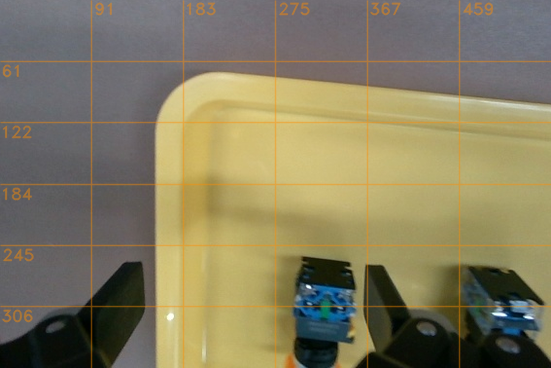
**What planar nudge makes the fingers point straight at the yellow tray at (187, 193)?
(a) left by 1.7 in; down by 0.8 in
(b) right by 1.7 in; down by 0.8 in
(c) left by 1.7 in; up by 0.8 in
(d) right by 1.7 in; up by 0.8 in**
(c) left by 1.7 in; up by 0.8 in

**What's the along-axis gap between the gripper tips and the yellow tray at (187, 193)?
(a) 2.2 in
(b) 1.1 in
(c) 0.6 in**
(a) 2.2 in

